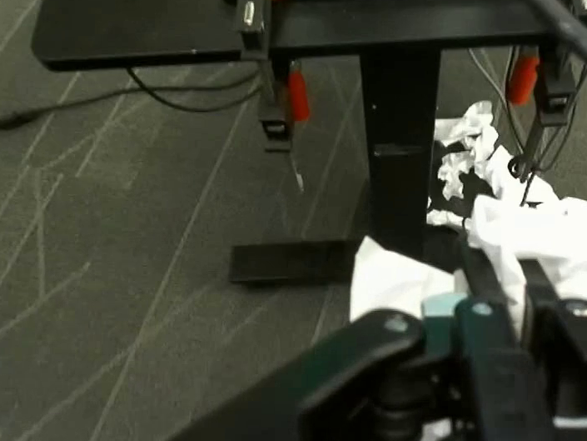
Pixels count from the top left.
<question>Of the point at (x=576, y=150) and the point at (x=86, y=106), which is a longer way from the camera?</question>
<answer>point at (x=86, y=106)</answer>
<question>Can you tell how far the point at (x=180, y=212) is from the camera in metres? Leave out the unit.</question>
<answer>1.29</answer>
<question>I'd like the distance from the camera to the point at (x=28, y=147). In metres, please. Leave out the unit.</question>
<answer>1.41</answer>
<question>What's the distance to the point at (x=316, y=361) from the camera position in metres? Leave out the unit.</question>
<answer>0.11</answer>
<question>Could you estimate how far the point at (x=97, y=150) is from the camera in metres? Leave out the unit.</question>
<answer>1.38</answer>
<question>What depth would a depth sensor at the camera report for the point at (x=61, y=104) in metres? Leave out the unit.</question>
<answer>1.45</answer>
